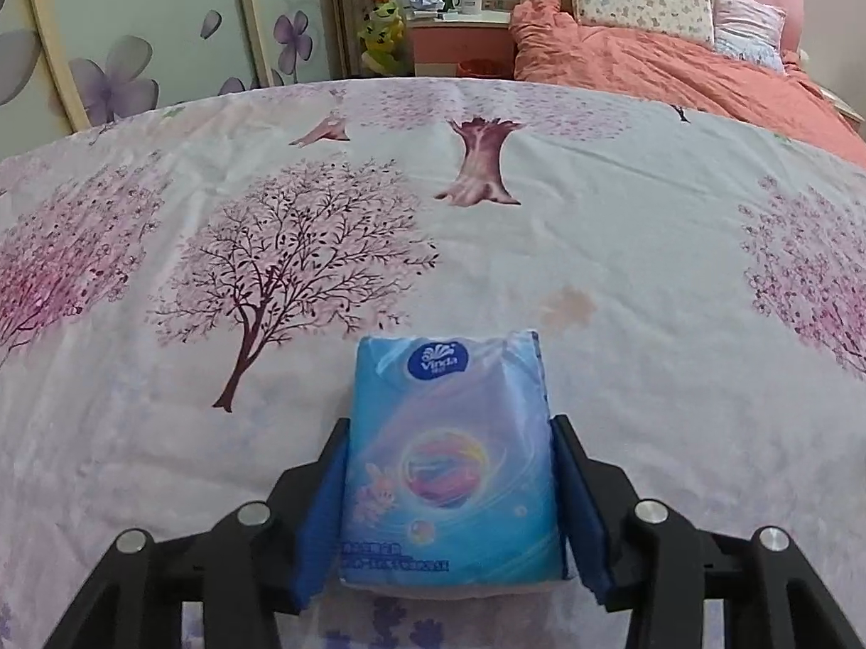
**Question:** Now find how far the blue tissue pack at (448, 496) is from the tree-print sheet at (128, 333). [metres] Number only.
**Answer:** 0.153

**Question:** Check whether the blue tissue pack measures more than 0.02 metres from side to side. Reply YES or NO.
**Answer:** YES.

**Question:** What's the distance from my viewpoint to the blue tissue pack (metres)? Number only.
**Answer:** 0.096

